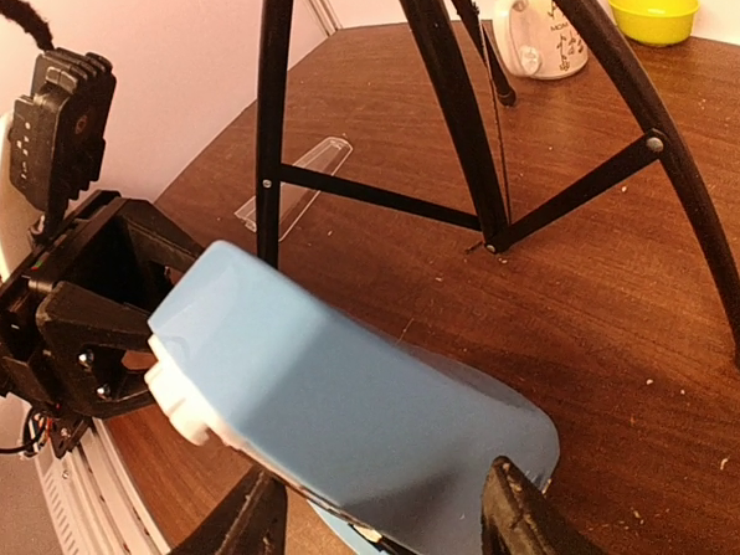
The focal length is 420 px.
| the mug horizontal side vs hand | right |
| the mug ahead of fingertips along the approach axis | 13.8 inches |
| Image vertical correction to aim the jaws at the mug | up |
